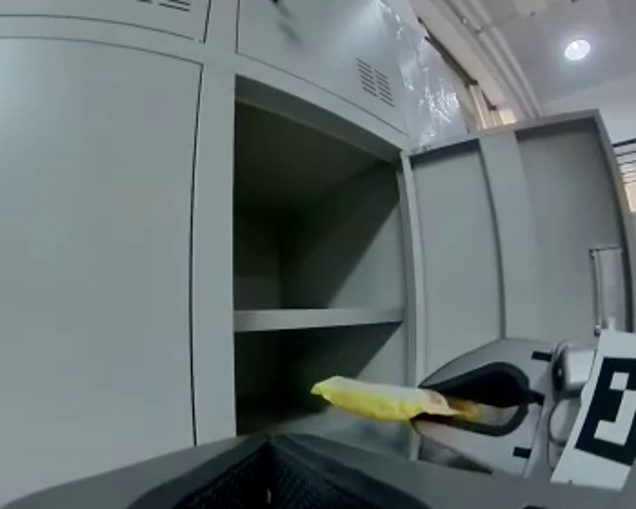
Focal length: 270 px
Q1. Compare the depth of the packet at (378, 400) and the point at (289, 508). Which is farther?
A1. The packet at (378, 400).

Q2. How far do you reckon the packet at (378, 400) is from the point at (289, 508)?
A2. Around 15.4 centimeters.

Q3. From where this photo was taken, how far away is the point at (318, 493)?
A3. Around 6.5 centimeters.

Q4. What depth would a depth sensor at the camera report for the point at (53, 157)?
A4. Around 12.3 centimeters.

